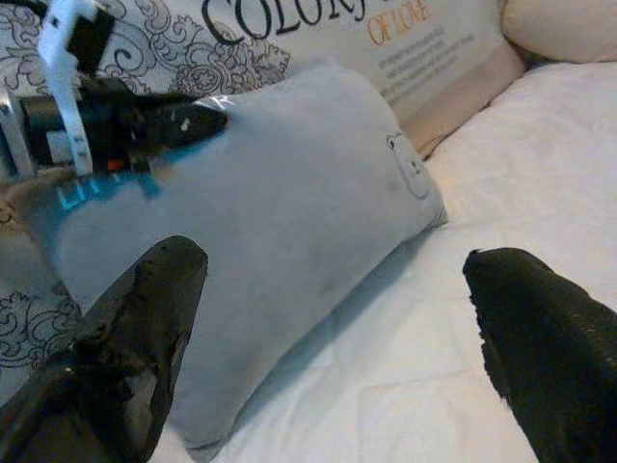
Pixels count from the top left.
The z-distance from the camera to the point at 232,185 is 314 mm.
A straight line from the point at 240,40 to the point at 93,48 would be 246 mm long.
In camera coordinates, the point at 240,40 has a depth of 453 mm.
Depth-wise, of the point at 93,48 and the point at 404,213, the nearer is the point at 93,48.
The photo places the point at 488,144 at a depth of 631 mm.
